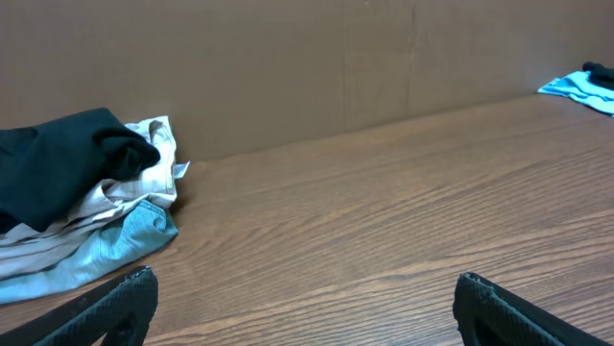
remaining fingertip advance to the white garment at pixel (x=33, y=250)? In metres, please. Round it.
0.18 m
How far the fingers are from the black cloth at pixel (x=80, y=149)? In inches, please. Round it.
13 in
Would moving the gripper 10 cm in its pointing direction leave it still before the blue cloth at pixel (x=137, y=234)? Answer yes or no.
Yes
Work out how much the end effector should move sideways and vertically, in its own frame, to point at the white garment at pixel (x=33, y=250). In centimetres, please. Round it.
Left by 28 cm, down by 14 cm
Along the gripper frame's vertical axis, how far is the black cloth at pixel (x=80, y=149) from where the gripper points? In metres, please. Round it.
Down by 0.05 m
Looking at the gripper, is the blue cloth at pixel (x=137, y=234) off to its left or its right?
Left
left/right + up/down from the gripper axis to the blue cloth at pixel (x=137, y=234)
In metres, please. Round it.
Left by 0.19 m, down by 0.15 m
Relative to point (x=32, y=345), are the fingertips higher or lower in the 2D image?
Higher
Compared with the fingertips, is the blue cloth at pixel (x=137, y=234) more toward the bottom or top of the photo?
Top
